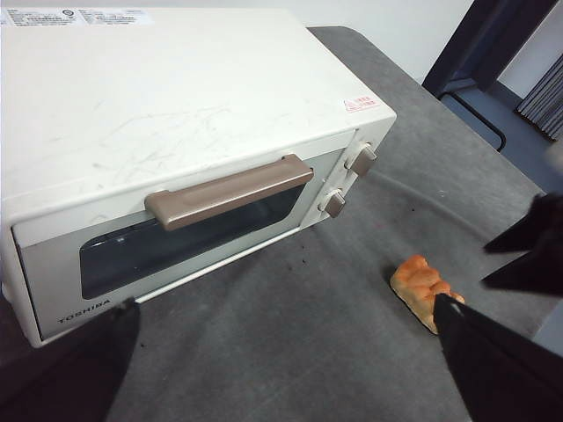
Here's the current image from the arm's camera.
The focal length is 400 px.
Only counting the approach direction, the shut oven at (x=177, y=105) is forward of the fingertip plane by 21.1 cm.
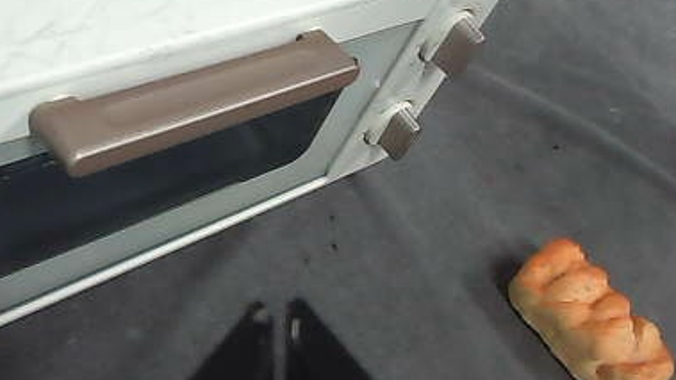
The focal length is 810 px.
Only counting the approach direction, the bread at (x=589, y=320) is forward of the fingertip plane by 32.4 cm.
